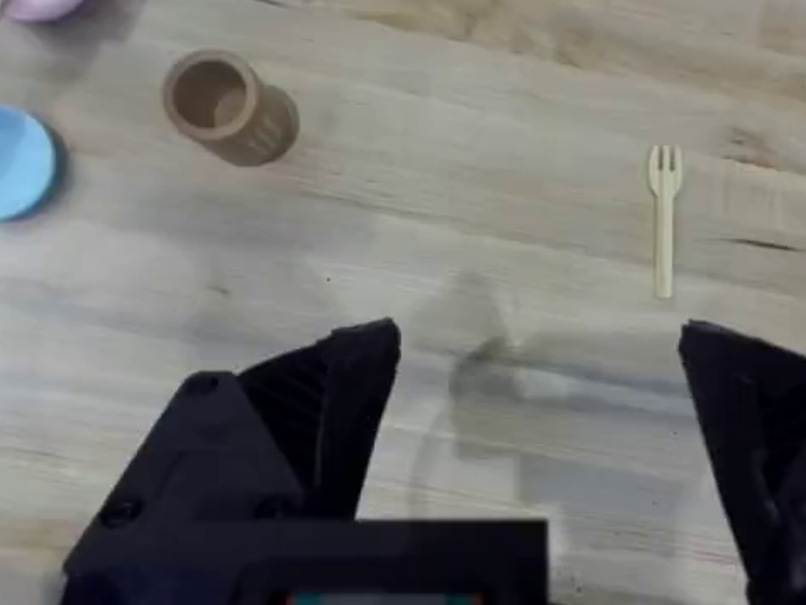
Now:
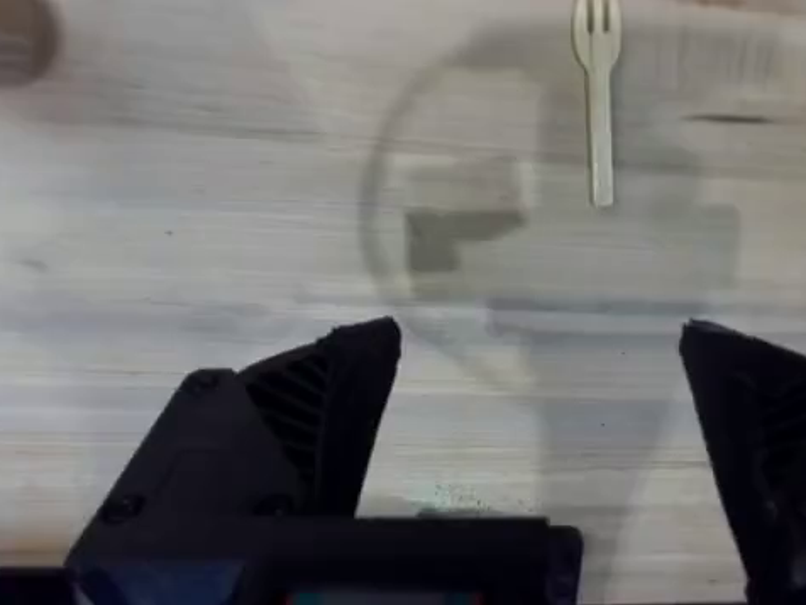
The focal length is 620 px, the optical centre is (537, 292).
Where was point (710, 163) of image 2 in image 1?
[750, 277]
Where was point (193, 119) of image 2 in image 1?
[368, 200]
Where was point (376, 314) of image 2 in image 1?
[471, 367]
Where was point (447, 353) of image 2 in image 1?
[524, 411]
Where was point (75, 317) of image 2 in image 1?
[234, 338]
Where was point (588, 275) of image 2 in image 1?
[649, 356]
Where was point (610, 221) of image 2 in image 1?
[669, 313]
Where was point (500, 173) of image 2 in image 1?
[585, 265]
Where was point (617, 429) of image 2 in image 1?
[667, 509]
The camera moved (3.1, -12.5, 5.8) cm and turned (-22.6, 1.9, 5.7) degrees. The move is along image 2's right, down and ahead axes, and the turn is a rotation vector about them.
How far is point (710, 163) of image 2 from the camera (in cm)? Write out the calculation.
Same point in image 1: (750, 277)
Lens distortion: small
Without the rotation = (750, 277) rotated by (22.6, -1.9, -5.7) degrees = (731, -5)
Parallax in y = -5 - 163 = -168 px
Pixels from centre = -5 - 292 = -297 px
Depth = (focal length * move down - pixels from centre * move ahead) / parallax = (620 * (-12.5) - (-297) * 5.8) / (-168) = (-7750 - (-1722.6)) / (-168) = -6027.4 / (-168) = 35.9 cm
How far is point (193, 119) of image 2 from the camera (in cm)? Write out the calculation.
Same point in image 1: (368, 200)
Lens distortion: small
Without the rotation = (368, 200) rotated by (22.6, -1.9, -5.7) degrees = (295, -60)
Parallax in y = -60 - 119 = -179 px
Pixels from centre = -60 - 292 = -352 px
Depth = (focal length * move down - pixels from centre * move ahead) / parallax = (620 * (-12.5) - (-352) * 5.8) / (-179) = (-7750 - (-2041.6)) / (-179) = -5708.4 / (-179) = 31.9 cm
